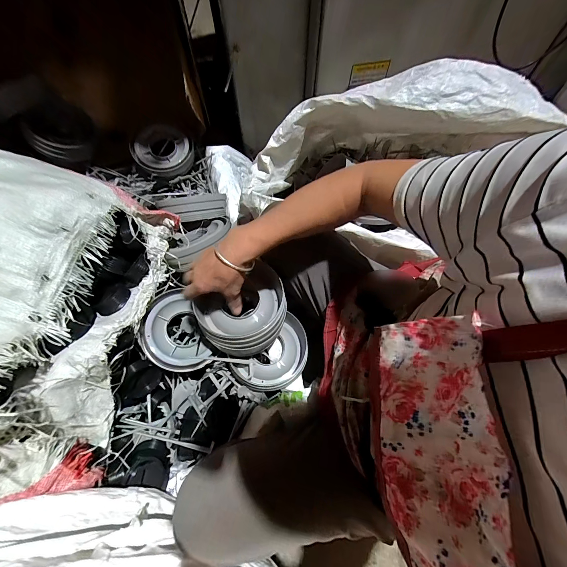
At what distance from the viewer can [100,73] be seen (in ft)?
2.877

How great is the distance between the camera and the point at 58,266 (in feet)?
1.499

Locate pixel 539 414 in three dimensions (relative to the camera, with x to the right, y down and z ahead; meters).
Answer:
(0.163, 0.083, 0.176)

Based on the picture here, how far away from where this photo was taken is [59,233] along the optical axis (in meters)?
0.461

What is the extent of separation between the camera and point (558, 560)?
0.506ft

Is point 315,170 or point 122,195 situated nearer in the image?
point 122,195

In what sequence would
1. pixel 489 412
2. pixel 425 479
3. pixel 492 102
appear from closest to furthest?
1. pixel 489 412
2. pixel 425 479
3. pixel 492 102

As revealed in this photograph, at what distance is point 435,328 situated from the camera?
0.831 feet

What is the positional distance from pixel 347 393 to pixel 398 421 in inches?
4.92

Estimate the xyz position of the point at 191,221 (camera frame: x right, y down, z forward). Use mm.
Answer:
(-208, -139, 622)

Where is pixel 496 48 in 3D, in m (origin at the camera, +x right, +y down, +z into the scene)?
(0.509, -0.560, 0.660)

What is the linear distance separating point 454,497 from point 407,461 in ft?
0.146

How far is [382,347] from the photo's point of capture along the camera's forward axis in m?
0.309

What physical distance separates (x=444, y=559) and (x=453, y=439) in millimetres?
82

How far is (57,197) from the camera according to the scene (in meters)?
0.461

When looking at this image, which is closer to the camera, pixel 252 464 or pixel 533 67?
pixel 252 464

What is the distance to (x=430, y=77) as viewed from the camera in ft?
1.754

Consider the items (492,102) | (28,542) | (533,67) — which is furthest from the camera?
(533,67)

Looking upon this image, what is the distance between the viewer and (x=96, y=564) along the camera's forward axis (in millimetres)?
320

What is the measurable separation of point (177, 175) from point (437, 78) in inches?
26.10

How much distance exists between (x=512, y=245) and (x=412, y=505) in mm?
225

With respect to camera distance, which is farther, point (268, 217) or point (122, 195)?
point (122, 195)

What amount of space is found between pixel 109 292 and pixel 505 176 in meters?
0.622
